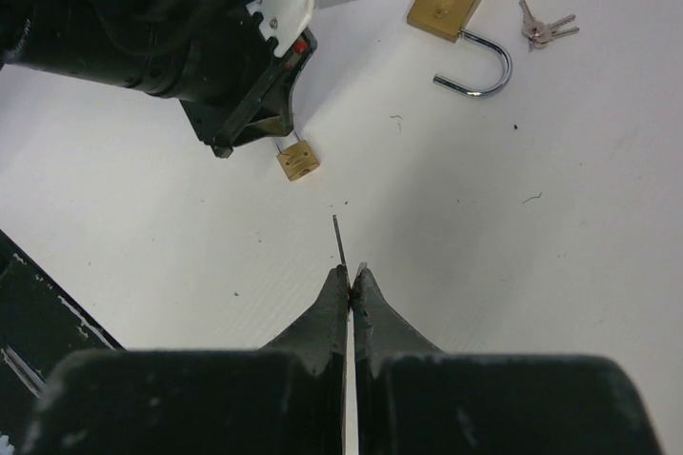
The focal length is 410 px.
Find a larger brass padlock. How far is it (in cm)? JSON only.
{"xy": [440, 24], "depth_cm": 37.1}
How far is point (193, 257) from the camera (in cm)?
36.9
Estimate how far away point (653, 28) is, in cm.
35.4
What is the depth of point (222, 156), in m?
0.275
